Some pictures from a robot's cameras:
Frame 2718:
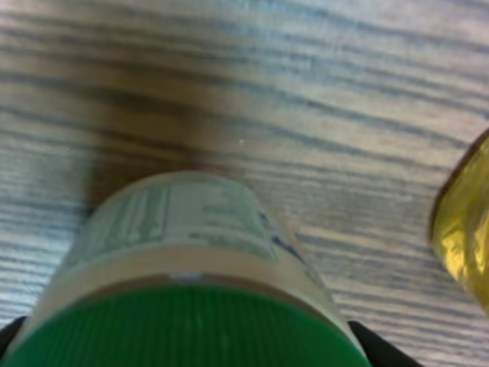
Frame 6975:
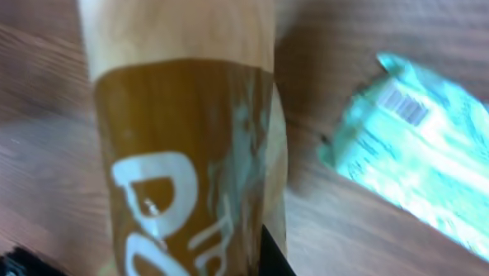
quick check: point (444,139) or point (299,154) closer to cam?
Point (444,139)
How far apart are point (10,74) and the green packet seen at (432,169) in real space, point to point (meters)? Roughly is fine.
0.41 m
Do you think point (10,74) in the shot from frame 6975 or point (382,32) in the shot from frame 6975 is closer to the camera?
Point (382,32) in the shot from frame 6975
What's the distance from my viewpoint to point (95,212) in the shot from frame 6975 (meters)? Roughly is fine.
0.33 m
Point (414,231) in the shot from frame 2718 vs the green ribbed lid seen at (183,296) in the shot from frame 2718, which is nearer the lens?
The green ribbed lid seen at (183,296) in the shot from frame 2718
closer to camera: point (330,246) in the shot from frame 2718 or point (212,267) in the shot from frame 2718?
Point (212,267) in the shot from frame 2718
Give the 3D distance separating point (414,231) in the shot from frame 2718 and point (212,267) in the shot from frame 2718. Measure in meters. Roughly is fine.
0.08 m
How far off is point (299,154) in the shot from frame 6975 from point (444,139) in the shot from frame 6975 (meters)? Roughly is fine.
0.09 m
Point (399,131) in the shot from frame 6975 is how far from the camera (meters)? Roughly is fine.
0.17 m
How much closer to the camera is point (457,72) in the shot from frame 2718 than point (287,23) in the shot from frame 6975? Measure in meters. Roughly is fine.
0.05 m
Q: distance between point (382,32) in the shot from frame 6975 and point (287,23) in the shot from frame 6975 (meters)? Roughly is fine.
0.06 m
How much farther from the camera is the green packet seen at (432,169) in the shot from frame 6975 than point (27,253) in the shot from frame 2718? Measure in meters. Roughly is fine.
0.06 m
